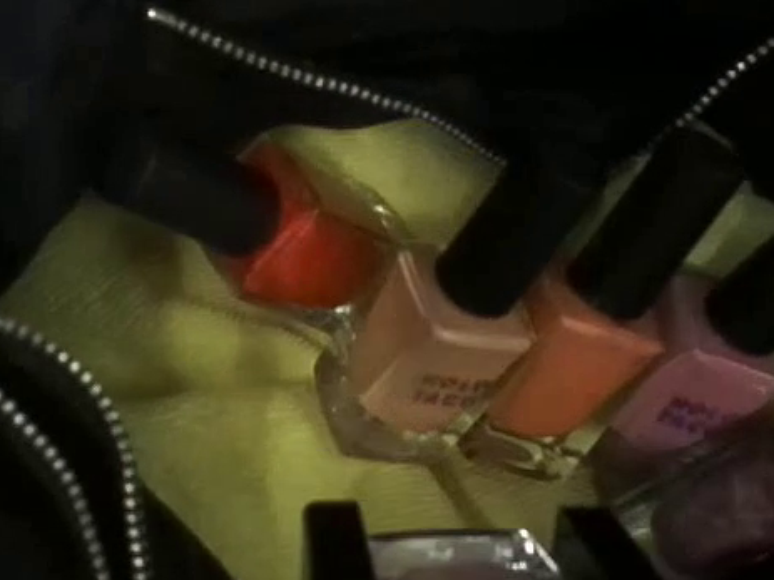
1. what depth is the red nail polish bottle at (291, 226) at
About 9.6 in
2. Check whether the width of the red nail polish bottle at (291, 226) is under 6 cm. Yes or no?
Yes
